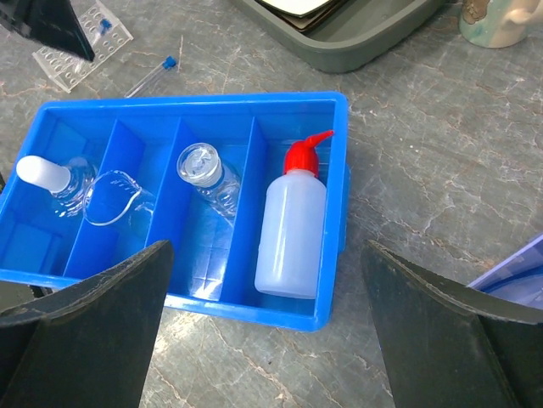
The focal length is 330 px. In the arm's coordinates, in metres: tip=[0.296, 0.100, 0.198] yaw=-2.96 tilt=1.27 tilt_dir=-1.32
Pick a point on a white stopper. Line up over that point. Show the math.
White stopper: pixel (36, 170)
Where the gripper would land: (302, 291)
Error right in the picture ≈ -0.246 m
Error up in the picture ≈ 0.117 m
Picture right, in the arm's axes = (cos(yaw), sin(yaw)) = (cos(-2.96), sin(-2.96)) = (-0.984, -0.181)
Picture up, in the arm's axes = (-sin(yaw), cos(yaw)) = (0.181, -0.984)
Move = error right × picture right + error up × picture up = -0.246 × (-0.984, -0.181) + 0.117 × (0.181, -0.984) = (0.263, -0.071) m
Goal = tip + move = (0.296, 0.100) + (0.263, -0.071) = (0.559, 0.029) m
Distance to move = √(0.263² + (-0.071)²) = 0.272 m
Already lined up (within 0.02 m)? 0.272 ≥ 0.02, so no
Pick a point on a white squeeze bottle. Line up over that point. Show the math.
White squeeze bottle: pixel (293, 224)
Where the gripper would land: (302, 291)
Error right in the picture ≈ -0.005 m
Error up in the picture ≈ 0.056 m
Picture right, in the arm's axes = (cos(yaw), sin(yaw)) = (cos(-2.96), sin(-2.96)) = (-0.984, -0.181)
Picture up, in the arm's axes = (-sin(yaw), cos(yaw)) = (0.181, -0.984)
Move = error right × picture right + error up × picture up = -0.005 × (-0.984, -0.181) + 0.056 × (0.181, -0.984) = (0.015, -0.054) m
Goal = tip + move = (0.296, 0.100) + (0.015, -0.054) = (0.311, 0.046) m
Distance to move = √(0.015² + (-0.054)²) = 0.056 m
Already lined up (within 0.02 m)? 0.056 ≥ 0.02, so no
